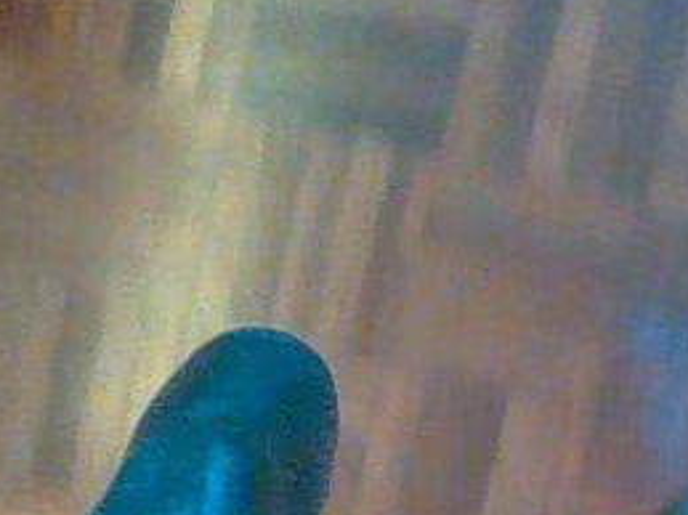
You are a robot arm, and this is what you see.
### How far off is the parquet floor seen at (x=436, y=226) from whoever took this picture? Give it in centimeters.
64.5

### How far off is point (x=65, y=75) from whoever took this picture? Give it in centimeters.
67.6

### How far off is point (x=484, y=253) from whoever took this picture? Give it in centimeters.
64.1

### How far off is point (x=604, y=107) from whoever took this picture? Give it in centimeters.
63.1

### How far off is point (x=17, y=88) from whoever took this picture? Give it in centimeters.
68.0

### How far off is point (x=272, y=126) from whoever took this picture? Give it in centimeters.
65.8

